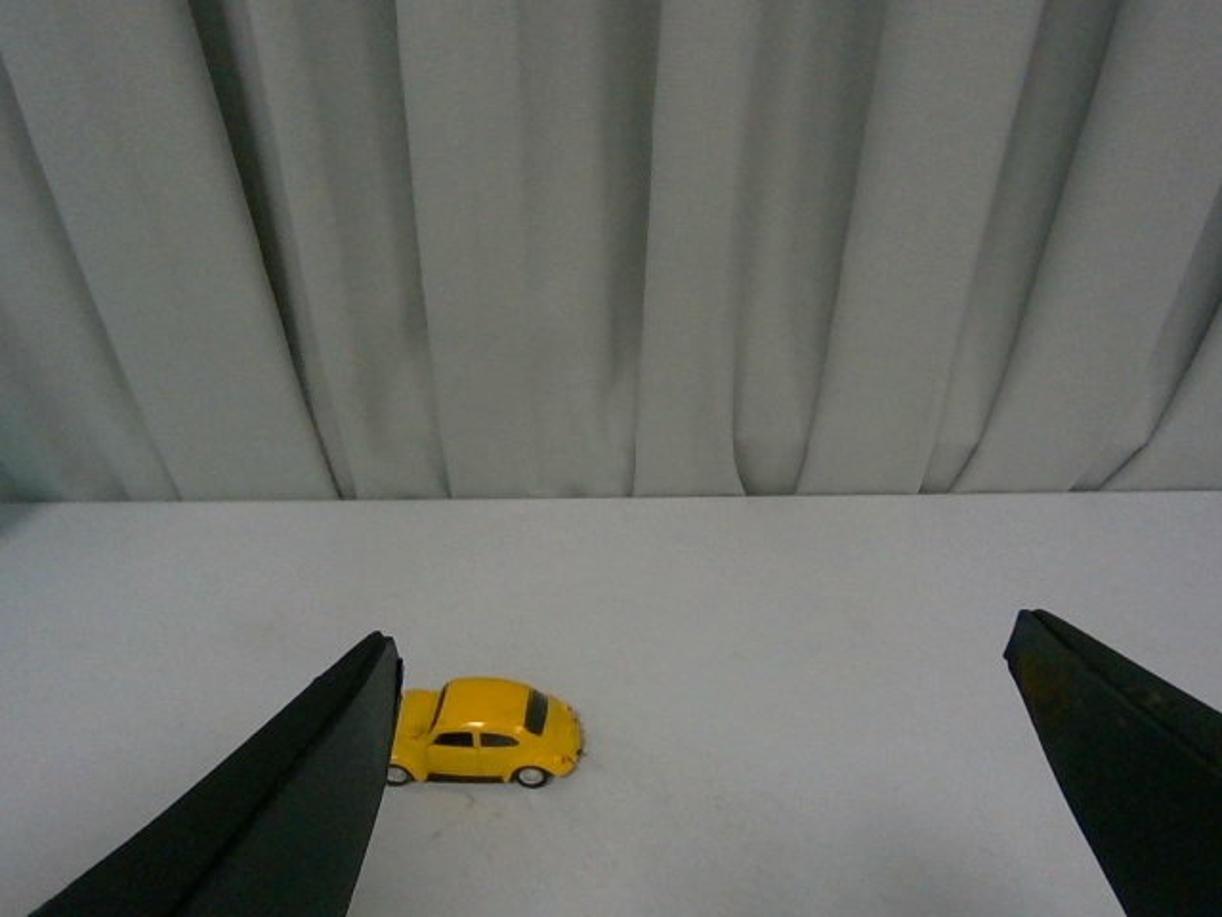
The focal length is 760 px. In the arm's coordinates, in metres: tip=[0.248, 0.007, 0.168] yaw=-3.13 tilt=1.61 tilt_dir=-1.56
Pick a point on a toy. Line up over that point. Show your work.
Toy: pixel (484, 734)
Spot straight below the gripper: below the image
Gap right in the image ≈ -0.073 m
Gap up in the image ≈ 0.182 m
Image right, in the arm's axes = (cos(yaw), sin(yaw)) = (cos(-3.13), sin(-3.13)) = (-1.000, -0.012)
Image up, in the arm's axes = (-sin(yaw), cos(yaw)) = (0.012, -1.000)
Move = gap right * image right + gap up * image up = -0.073 * (-1.000, -0.012) + 0.182 * (0.012, -1.000) = (0.075, -0.181) m
Target = tip + move = (0.248, 0.007) + (0.075, -0.181) = (0.323, -0.174) m
Distance to move = sqrt(0.075^2 + (-0.181)^2) = 0.196 m
Already lined up (within 0.02 m)? 0.196 >= 0.02, so no
